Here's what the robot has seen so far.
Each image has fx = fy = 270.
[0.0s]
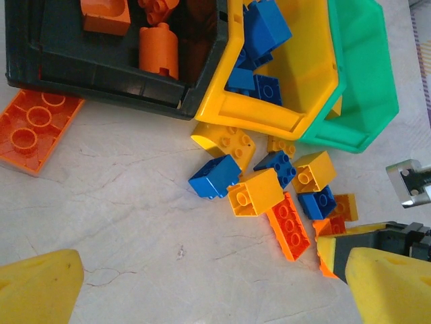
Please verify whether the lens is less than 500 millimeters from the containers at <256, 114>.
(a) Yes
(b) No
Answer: a
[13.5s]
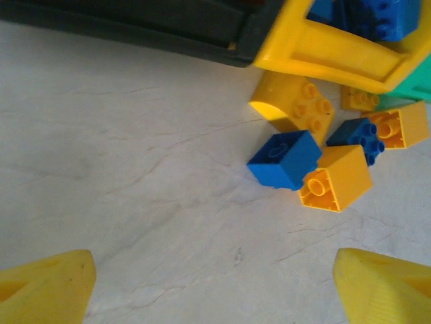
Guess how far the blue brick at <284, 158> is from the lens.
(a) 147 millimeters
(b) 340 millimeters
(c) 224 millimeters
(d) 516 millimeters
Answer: a
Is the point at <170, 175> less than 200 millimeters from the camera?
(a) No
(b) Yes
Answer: b
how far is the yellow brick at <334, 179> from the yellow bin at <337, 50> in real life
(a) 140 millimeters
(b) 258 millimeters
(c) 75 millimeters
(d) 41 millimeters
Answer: c
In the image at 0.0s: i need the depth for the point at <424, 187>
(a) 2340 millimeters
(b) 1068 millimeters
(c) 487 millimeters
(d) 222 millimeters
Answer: d
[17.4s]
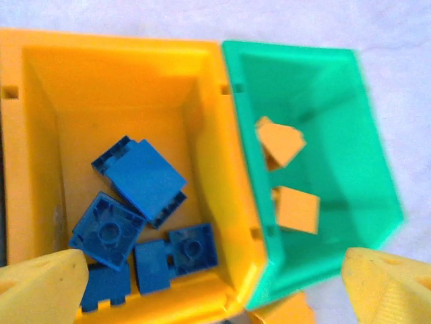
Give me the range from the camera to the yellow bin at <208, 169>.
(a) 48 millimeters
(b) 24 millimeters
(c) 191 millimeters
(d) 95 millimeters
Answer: c
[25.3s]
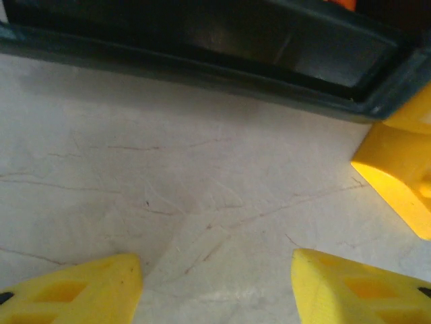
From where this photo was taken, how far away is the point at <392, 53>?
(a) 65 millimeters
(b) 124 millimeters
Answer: a
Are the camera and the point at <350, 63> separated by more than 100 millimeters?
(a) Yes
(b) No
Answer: b
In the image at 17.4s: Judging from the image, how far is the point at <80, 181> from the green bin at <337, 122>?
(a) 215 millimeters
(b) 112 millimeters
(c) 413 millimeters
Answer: a
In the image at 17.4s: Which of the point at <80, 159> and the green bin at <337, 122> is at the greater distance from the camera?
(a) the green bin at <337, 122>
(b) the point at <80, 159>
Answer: a
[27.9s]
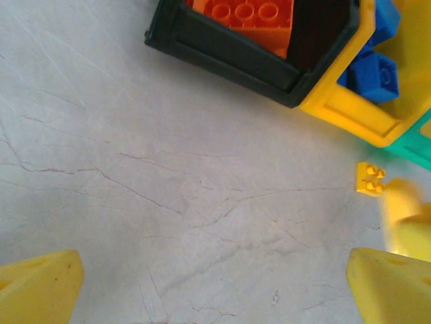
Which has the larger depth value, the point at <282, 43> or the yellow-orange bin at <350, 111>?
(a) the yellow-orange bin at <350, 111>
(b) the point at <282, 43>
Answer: a
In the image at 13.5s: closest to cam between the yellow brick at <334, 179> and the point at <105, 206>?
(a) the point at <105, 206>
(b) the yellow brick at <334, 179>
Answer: a
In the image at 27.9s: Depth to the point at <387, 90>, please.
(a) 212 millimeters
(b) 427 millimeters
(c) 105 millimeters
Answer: a
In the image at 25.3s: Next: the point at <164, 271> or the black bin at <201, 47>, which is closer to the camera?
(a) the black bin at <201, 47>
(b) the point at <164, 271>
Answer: a
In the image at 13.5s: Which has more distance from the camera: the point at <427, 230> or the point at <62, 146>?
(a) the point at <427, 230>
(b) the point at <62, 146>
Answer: a
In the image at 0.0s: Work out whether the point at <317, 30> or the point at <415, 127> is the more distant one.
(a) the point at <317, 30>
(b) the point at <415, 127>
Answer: b
